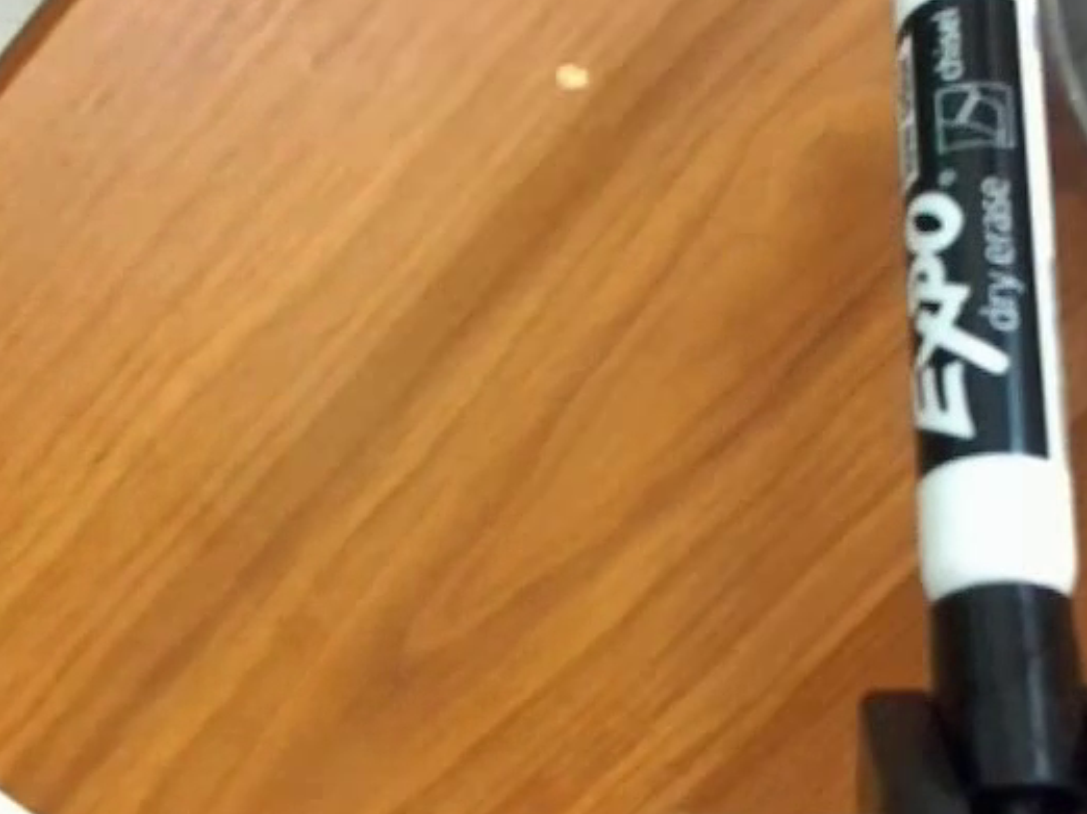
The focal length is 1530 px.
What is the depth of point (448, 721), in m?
0.32
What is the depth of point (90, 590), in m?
0.31
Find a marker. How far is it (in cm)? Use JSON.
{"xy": [992, 442], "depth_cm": 16.6}
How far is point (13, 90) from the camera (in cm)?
27.8
